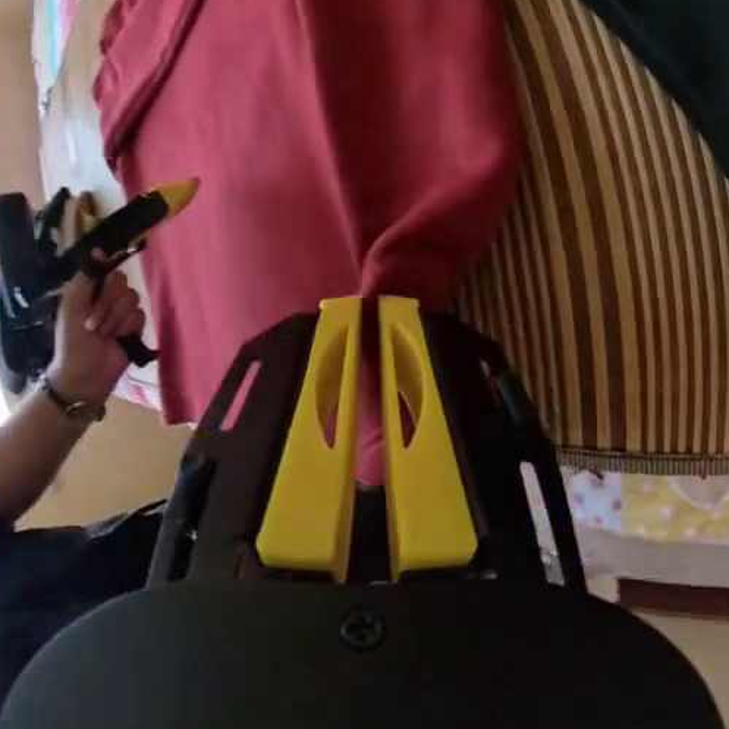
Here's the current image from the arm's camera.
whats closer to the camera the striped mat @ x=612, y=239 or the spot at pixel x=150, y=116
Answer:
The striped mat @ x=612, y=239 is nearer the lens.
Which has the lower depth value, the spot at pixel x=238, y=229 or the spot at pixel x=659, y=478?
Answer:
It's the spot at pixel x=659, y=478.
quick q: the spot at pixel x=671, y=159 under 50 mm from the cam? (yes/no)
Answer:
No
